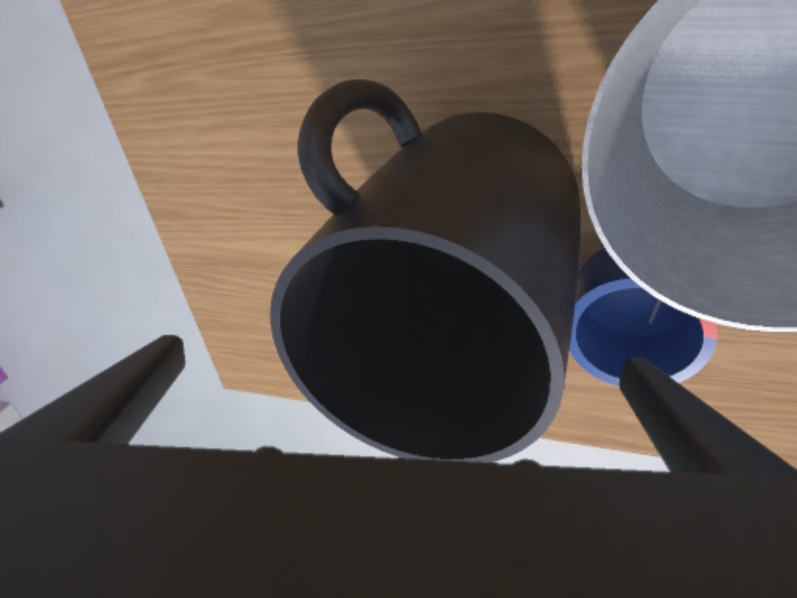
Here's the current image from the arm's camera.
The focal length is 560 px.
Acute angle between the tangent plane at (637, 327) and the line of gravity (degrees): 89
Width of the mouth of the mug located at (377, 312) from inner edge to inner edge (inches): 3
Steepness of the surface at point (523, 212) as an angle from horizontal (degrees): 89
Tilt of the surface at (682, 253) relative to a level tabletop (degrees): 74
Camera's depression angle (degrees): 49
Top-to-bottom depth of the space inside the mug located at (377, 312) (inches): 4
